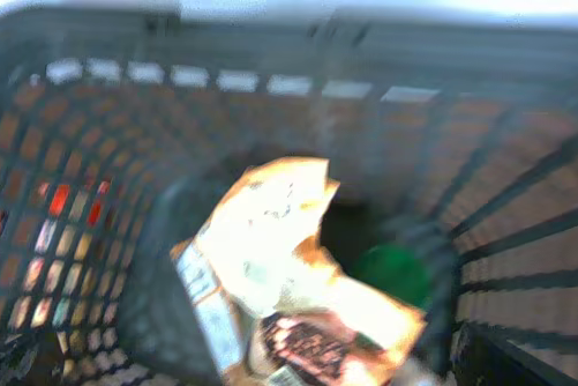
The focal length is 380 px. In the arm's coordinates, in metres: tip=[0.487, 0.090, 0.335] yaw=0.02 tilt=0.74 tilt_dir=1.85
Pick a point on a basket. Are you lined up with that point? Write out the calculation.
Basket: pixel (103, 111)
Spot straight below the gripper: (333, 321)
Error right in the picture: about -0.177 m
Error up in the picture: about 0.172 m
Picture right, in the arm's axes = (cos(yaw), sin(yaw)) = (cos(0.02), sin(0.02)) = (1.000, 0.020)
Picture up, in the arm's axes = (-sin(yaw), cos(yaw)) = (-0.020, 1.000)
Move = error right * picture right + error up * picture up = -0.177 * (1.000, 0.020) + 0.172 * (-0.020, 1.000) = (-0.180, 0.168) m
Target = tip + move = (0.487, 0.090) + (-0.180, 0.168) = (0.307, 0.258) m
Distance to move = sqrt((-0.180)^2 + 0.168^2) = 0.246 m
Lined up (within 0.02 m)? 0.246 >= 0.02, so no
